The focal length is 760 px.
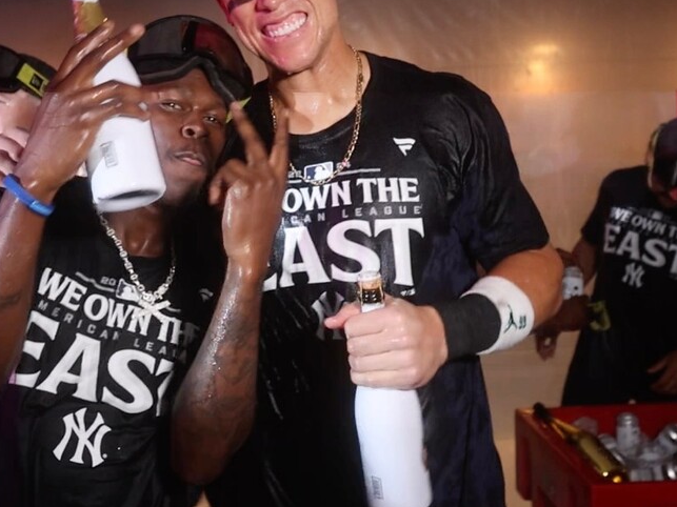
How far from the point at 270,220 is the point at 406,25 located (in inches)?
74.9

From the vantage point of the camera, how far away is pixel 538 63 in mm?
3168

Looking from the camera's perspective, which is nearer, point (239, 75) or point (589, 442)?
point (239, 75)

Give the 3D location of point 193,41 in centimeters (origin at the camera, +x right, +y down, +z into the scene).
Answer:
(-33, -49, 168)

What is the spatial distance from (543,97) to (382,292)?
2.07 m

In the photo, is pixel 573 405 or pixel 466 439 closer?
pixel 466 439

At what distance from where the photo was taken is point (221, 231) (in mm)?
1496

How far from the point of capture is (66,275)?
1507 mm

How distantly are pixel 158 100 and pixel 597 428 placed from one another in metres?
1.98

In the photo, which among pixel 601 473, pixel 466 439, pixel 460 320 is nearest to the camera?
pixel 460 320

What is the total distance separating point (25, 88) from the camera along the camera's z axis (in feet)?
8.45

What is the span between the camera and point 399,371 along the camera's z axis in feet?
4.52

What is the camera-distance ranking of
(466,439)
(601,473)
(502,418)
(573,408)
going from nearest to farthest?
(466,439) → (601,473) → (573,408) → (502,418)

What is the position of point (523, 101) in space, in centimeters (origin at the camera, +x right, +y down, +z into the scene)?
(76, -63, 319)

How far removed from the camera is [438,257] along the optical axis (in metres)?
1.70

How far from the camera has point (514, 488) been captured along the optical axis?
356 cm

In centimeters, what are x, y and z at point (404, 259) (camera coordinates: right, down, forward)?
(14, 1, 165)

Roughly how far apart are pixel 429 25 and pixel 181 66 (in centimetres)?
170

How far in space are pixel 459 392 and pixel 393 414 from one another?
1.16 ft

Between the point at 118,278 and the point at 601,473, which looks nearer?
the point at 118,278

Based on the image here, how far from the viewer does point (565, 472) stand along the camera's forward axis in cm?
236

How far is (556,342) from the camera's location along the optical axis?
133 inches

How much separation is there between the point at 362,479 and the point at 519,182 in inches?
29.3
